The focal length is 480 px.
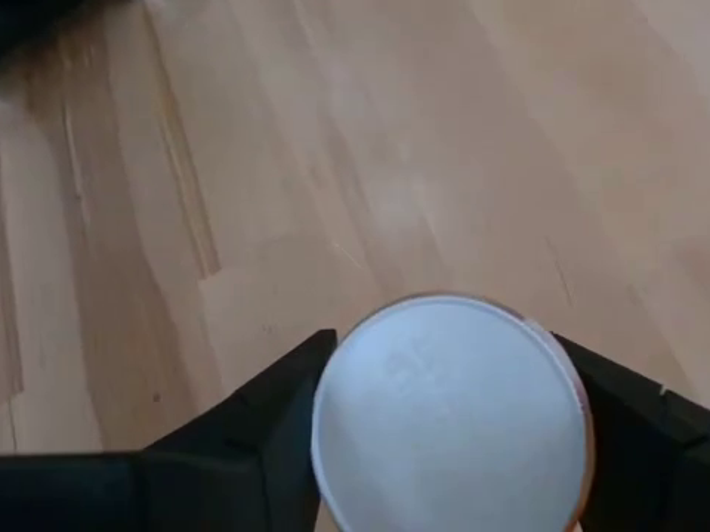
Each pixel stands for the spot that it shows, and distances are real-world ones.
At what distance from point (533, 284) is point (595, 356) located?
0.053 m

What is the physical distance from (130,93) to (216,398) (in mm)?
146

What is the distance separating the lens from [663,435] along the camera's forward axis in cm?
5.8

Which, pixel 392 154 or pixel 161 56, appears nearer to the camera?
pixel 392 154

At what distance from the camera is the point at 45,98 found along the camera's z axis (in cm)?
24.6

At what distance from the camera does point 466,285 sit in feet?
0.478

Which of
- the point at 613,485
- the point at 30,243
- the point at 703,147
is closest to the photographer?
the point at 613,485

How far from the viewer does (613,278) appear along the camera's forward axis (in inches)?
5.12

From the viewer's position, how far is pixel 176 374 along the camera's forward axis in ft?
0.584

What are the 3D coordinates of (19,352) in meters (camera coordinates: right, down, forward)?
(-0.140, 0.036, 0.211)

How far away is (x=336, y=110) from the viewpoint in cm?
18.0

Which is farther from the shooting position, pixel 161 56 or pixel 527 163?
pixel 161 56

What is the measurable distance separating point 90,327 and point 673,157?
0.216 meters

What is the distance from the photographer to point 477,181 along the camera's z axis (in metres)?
0.153

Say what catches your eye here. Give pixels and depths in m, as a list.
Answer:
- white-capped pill bottle (450, 407): 0.073 m

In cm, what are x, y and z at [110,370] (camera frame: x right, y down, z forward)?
(-9.3, 4.0, 19.0)

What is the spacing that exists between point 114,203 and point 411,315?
6.96 inches

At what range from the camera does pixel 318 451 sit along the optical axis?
3.06 inches
